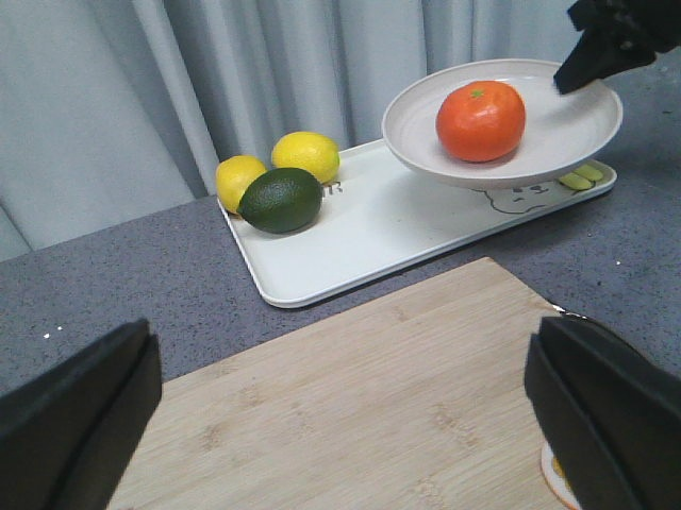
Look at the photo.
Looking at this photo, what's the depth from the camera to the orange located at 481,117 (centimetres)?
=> It's about 42.8 centimetres away.
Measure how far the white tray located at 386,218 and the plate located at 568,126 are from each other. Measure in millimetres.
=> 187 millimetres
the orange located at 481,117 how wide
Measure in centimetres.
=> Maybe 7.2 centimetres.
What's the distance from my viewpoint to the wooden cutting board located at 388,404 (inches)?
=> Depth: 12.9 inches.
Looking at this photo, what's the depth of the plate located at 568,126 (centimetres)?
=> It's roughly 45.9 centimetres from the lens.
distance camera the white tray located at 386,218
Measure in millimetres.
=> Roughly 536 millimetres from the viewpoint.
